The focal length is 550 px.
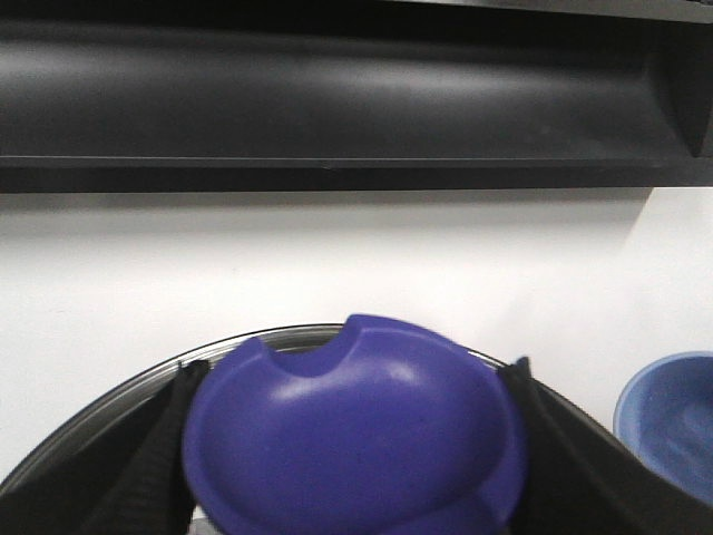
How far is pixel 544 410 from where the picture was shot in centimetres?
8.5

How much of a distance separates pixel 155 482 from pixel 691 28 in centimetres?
49.0

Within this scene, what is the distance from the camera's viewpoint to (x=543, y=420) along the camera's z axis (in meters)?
0.083

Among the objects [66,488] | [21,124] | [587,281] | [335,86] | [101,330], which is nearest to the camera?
[66,488]

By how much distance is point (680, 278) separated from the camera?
53.0 cm

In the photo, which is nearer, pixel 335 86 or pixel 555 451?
pixel 555 451

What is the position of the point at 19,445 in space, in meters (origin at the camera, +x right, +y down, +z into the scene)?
(-0.259, 0.153, 0.426)

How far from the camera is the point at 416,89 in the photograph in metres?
0.398

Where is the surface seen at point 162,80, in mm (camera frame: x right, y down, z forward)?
(-125, -106, 355)

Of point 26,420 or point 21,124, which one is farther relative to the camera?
point 26,420

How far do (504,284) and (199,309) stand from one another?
261mm

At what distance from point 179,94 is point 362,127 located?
12.2 centimetres

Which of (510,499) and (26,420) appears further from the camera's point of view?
(26,420)

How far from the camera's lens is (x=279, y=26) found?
375 millimetres

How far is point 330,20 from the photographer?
382 mm

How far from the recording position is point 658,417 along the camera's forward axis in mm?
291

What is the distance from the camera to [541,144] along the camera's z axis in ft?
1.351

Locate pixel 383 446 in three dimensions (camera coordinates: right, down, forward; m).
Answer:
(0.004, 0.032, 0.089)

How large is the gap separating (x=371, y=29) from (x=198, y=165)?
0.159 metres

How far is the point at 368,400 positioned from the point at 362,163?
0.924ft

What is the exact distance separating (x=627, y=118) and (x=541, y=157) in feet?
0.288

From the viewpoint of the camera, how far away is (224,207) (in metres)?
0.416

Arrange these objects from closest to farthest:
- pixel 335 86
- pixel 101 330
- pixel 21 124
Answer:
pixel 21 124 < pixel 335 86 < pixel 101 330
